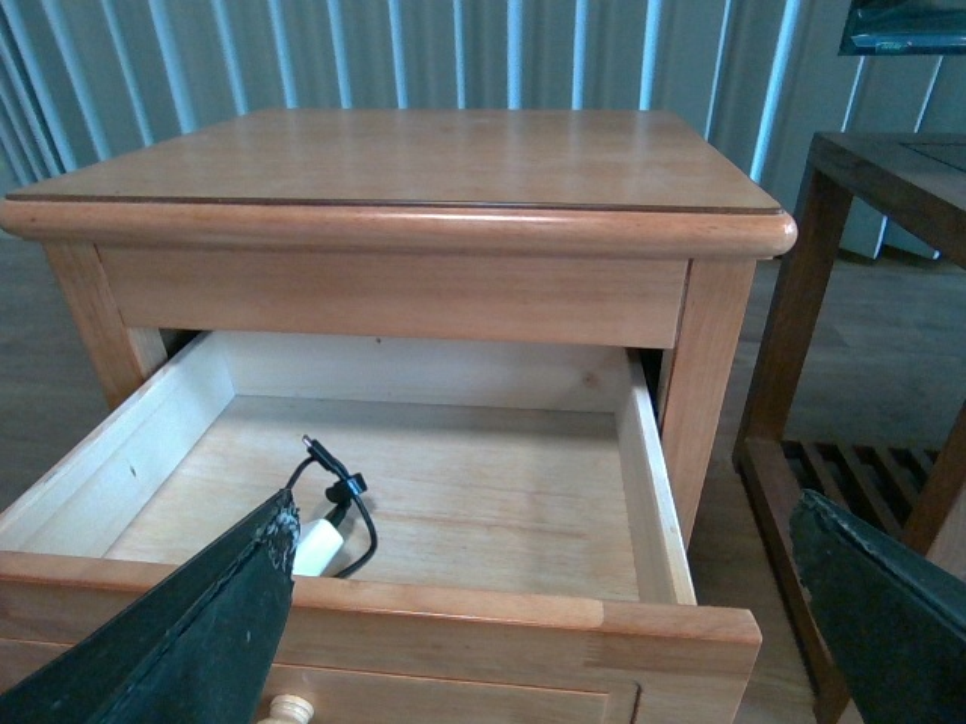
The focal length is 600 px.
Operator: If you kept only the pixel columns with index below width / 2, would the charger at column 319, row 548 still be visible?
Robot: yes
Operator: Would pulling the charger at column 319, row 548 to the right bring it closer to the centre of the photo?
Robot: yes
